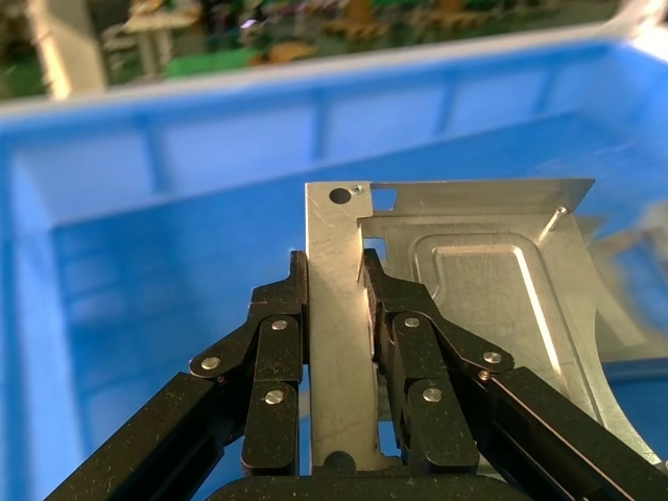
Between the spot at pixel [286, 327] and the spot at pixel [136, 171], the one that lies farther from the camera is the spot at pixel [136, 171].
The direct distance between the spot at pixel [197, 147] and the spot at pixel [227, 261] works out to 7.5 centimeters.
Looking through the camera, the spot at pixel [227, 261] is about 25.4 centimeters away.
